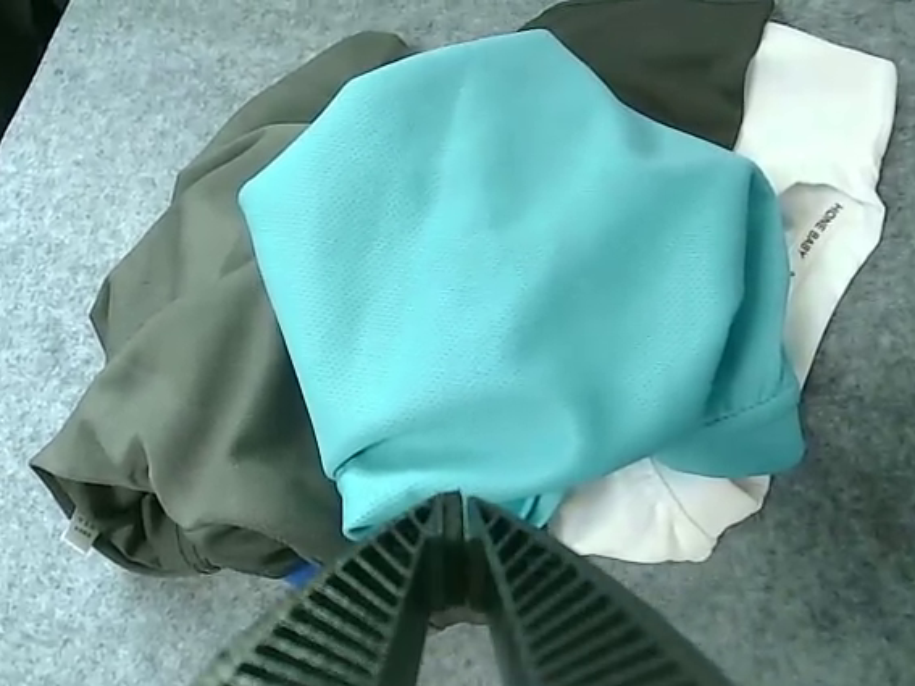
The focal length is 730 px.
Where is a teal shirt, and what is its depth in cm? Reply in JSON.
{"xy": [525, 278], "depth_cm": 19.8}
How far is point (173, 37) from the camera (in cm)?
41.0
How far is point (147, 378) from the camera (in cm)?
24.6
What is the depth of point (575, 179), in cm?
20.8
